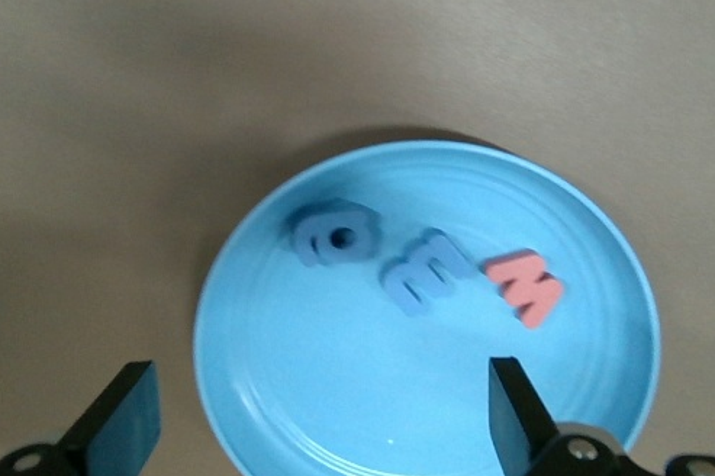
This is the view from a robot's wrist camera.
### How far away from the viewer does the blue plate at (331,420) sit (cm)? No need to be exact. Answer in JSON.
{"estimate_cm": 27}

